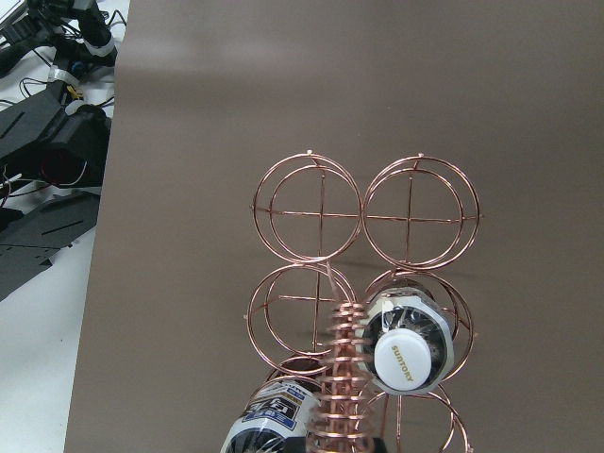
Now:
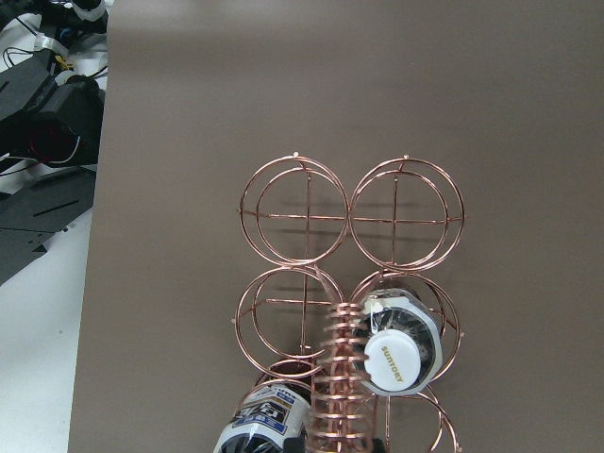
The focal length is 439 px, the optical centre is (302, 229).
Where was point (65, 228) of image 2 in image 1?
[70, 244]
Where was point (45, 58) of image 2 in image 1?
[58, 91]
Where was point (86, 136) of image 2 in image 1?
[92, 164]
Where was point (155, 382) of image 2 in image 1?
[146, 390]
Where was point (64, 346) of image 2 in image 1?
[64, 354]
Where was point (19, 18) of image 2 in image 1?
[35, 50]
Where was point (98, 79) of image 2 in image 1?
[105, 108]
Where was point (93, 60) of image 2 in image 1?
[102, 91]
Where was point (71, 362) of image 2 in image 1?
[70, 369]
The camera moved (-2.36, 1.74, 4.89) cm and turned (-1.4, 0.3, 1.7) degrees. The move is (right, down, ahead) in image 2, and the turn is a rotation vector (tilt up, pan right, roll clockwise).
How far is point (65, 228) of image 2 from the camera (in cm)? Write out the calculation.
Match in image 1: (70, 244)
Lens distortion: small
Without the rotation = (70, 244) rotated by (1.4, -0.3, -1.7) degrees = (68, 240)
Shift in y = 240 - 228 = 12 px
Pixels from centre = 240 - 229 = 11 px
Depth = (focal length × move down - pixels from centre × move ahead) / shift = (439 × 1.74 - 11 × 4.89) / 12 = (763.86 - 53.79) / 12 = 710.07 / 12 = 59.2 cm
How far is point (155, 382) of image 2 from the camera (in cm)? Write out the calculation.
Match in image 1: (146, 390)
Lens distortion: small
Without the rotation = (146, 390) rotated by (1.4, -0.3, -1.7) degrees = (149, 383)
Shift in x = 149 - 155 = -6 px, too small to triangulate
Estimated depth ≈ 47.7 cm
